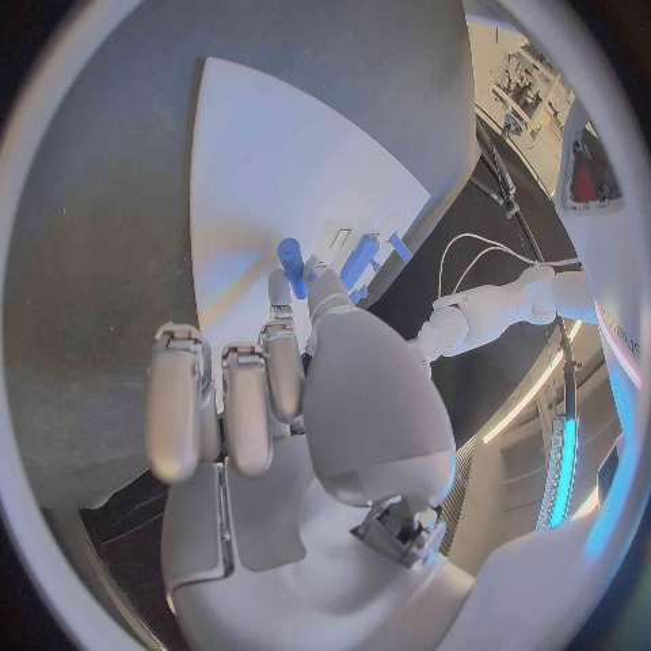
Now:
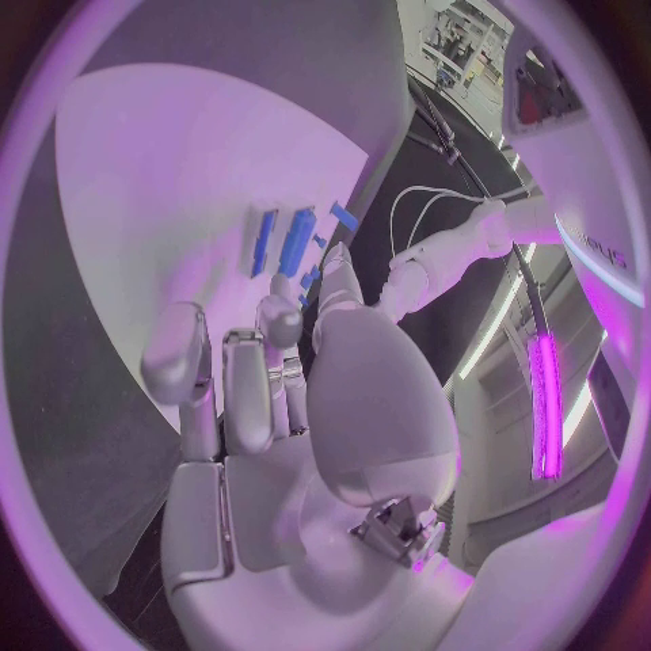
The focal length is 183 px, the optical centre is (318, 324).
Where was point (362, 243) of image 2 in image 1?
[412, 277]
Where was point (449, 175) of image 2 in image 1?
[505, 229]
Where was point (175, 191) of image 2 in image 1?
[277, 192]
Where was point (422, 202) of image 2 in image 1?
[475, 251]
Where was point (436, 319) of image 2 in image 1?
[469, 372]
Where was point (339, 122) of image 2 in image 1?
[410, 163]
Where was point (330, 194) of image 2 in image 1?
[392, 225]
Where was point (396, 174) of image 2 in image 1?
[453, 217]
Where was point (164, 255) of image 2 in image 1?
[255, 239]
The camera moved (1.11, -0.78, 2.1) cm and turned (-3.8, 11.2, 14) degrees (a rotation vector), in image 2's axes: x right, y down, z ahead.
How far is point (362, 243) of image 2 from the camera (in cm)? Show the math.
Match in image 1: (412, 277)
Lens distortion: too large to triangulate
Depth ≈ 77.7 cm
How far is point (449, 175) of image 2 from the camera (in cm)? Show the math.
Match in image 1: (505, 229)
Lens distortion: too large to triangulate
Depth ≈ 51.0 cm
